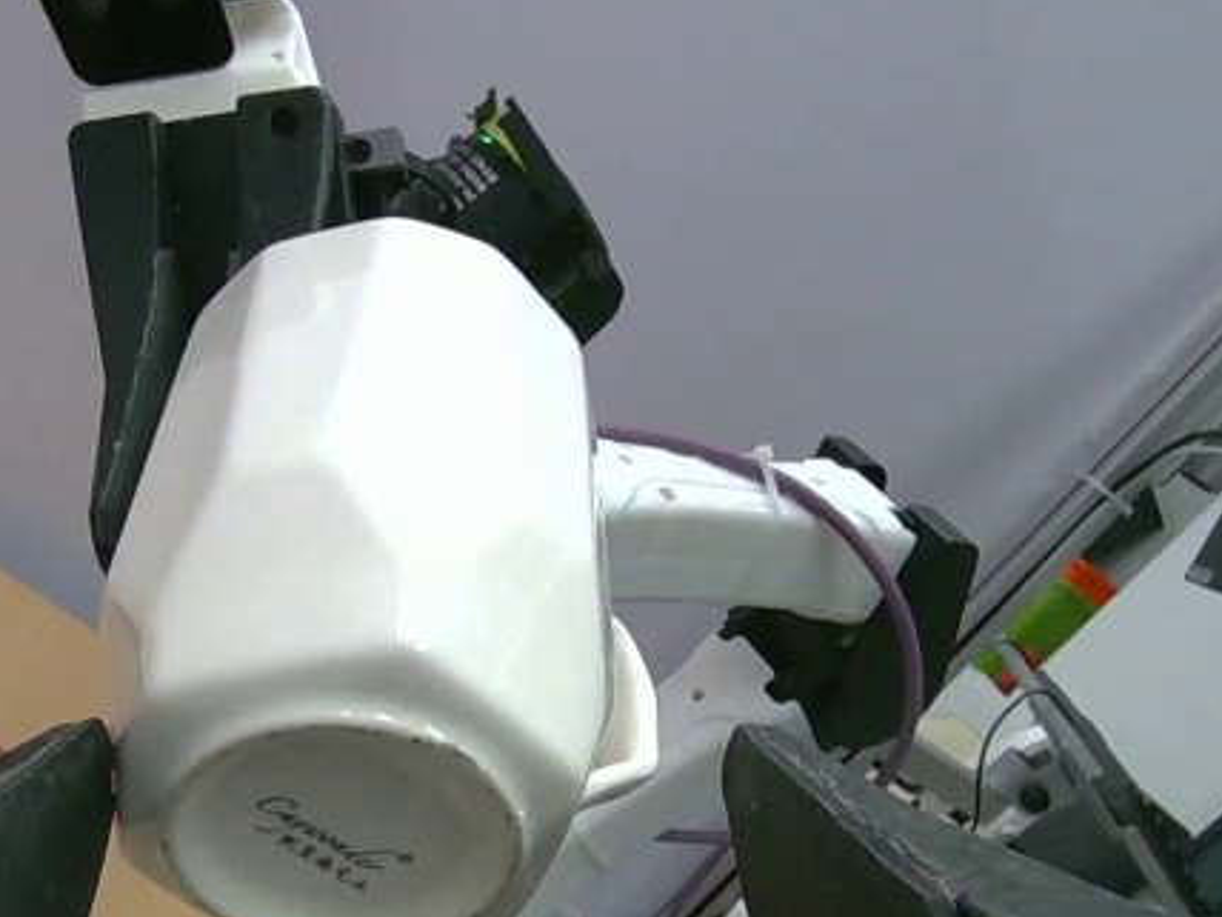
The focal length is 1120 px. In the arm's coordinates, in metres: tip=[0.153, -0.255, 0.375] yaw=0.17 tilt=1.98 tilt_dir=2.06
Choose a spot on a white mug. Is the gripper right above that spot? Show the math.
White mug: pixel (375, 675)
Where the gripper would land: (418, 743)
Error right in the image ≈ -0.014 m
Error up in the image ≈ -0.014 m, after correcting for the viewing angle (in raw pixels, the point is above the landing spot)
Image right, in the arm's axes = (cos(yaw), sin(yaw)) = (cos(0.17), sin(0.17)) = (0.986, 0.169)
Image up, in the arm's axes = (-sin(yaw), cos(yaw)) = (-0.169, 0.986)
Move = error right * image right + error up * image up = -0.014 * (0.986, 0.169) + (-0.014) * (-0.169, 0.986) = (-0.011, -0.016) m
Target = tip + move = (0.153, -0.255) + (-0.011, -0.016) = (0.142, -0.271) m
Distance to move = sqrt((-0.011)^2 + (-0.016)^2) = 0.019 m
Lined up (within 0.02 m)? 0.019 < 0.02, so yes
